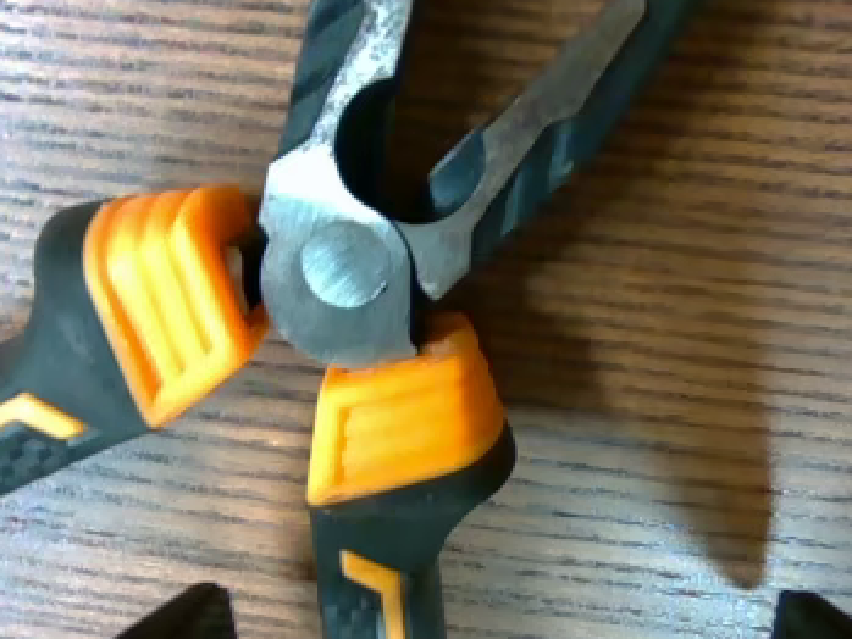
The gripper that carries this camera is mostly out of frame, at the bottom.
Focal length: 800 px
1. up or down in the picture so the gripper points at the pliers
up
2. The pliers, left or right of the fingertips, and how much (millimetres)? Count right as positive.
-32
